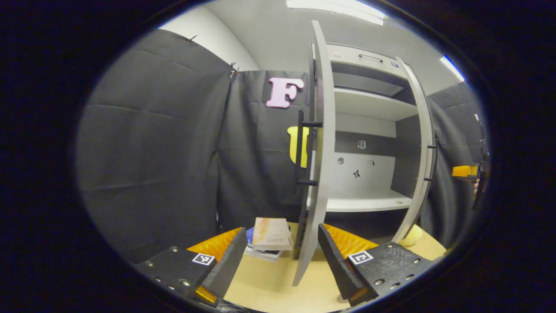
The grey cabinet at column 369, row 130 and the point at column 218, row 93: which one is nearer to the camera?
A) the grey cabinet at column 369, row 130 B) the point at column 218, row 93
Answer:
A
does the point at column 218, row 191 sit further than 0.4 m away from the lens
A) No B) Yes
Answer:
B
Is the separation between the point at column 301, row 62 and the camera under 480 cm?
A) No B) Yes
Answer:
B
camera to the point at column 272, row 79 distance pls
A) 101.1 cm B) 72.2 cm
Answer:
A
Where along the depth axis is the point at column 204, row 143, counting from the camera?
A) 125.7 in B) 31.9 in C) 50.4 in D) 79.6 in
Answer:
B
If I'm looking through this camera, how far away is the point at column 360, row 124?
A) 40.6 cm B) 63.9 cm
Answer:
B
